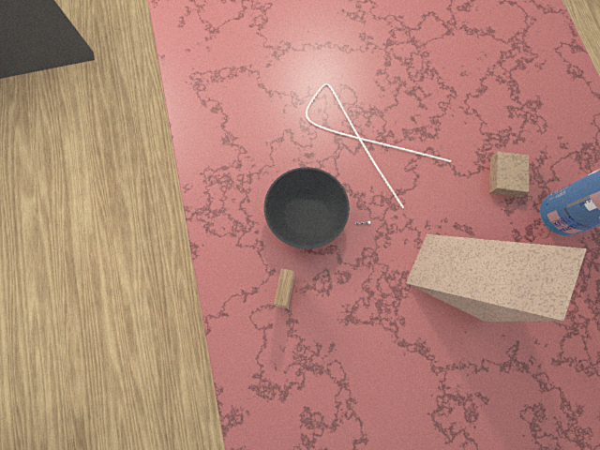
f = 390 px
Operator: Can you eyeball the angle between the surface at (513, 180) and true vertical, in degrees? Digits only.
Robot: 90
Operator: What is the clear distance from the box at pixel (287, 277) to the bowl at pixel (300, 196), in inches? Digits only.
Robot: 1.4
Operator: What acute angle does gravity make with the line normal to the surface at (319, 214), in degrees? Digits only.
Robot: 1
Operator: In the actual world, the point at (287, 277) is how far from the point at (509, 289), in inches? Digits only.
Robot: 10.4
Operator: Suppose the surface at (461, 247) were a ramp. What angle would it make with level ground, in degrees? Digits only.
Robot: 54
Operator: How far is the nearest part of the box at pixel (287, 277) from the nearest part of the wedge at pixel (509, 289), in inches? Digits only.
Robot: 6.4
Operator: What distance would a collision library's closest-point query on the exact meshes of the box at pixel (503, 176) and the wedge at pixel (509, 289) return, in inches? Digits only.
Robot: 4.1
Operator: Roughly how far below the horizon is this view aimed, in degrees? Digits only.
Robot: 76
